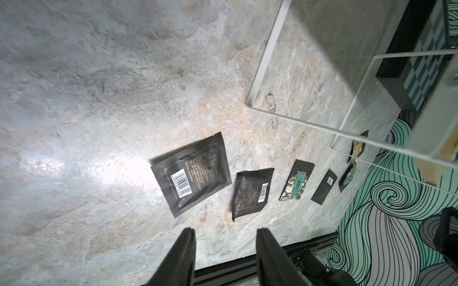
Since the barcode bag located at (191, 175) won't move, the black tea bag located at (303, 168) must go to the left in the image to meet it.
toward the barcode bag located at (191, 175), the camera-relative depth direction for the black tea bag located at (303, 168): closer
